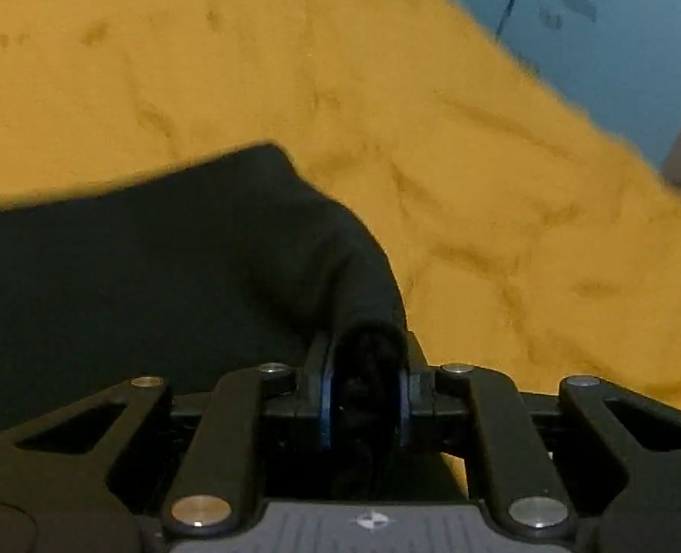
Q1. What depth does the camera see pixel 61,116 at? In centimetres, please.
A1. Estimated at 31.5 centimetres.

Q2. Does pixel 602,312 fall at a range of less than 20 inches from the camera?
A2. Yes

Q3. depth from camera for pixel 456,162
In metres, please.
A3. The camera is 0.372 metres from pixel 456,162.

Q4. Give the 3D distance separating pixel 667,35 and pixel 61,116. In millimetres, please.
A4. approx 1407 millimetres

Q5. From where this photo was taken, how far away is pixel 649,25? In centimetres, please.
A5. The camera is 122.4 centimetres from pixel 649,25.

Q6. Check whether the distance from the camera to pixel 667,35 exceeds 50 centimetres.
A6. Yes

